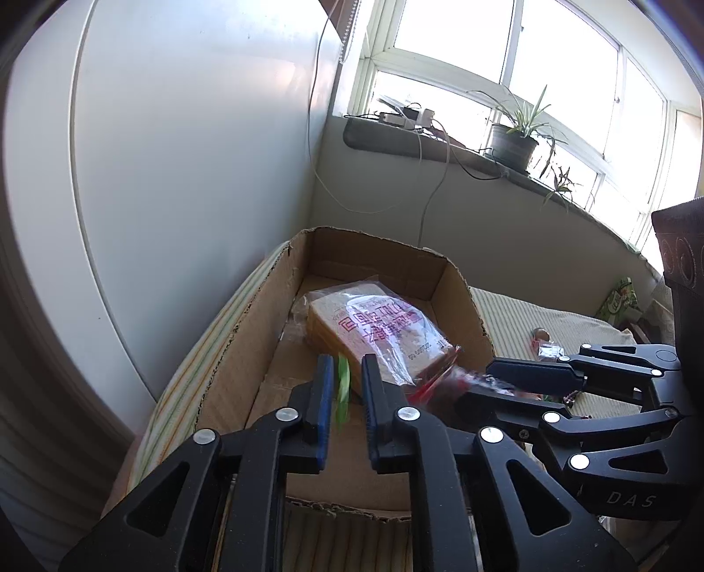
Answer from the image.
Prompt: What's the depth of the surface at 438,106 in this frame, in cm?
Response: 109.7 centimeters or so.

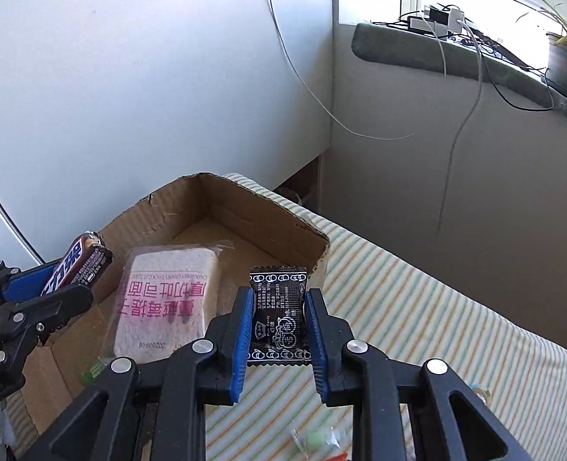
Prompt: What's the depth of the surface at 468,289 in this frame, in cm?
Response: 55.0 centimeters or so.

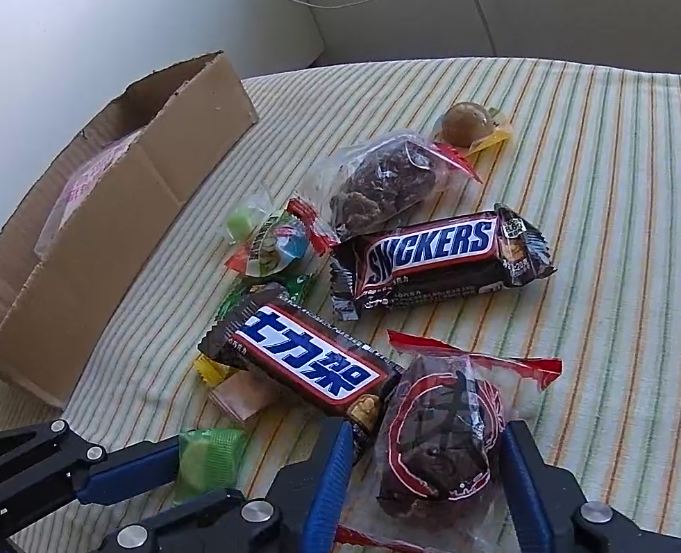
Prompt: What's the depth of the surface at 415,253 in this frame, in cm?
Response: 15.4 centimeters or so.

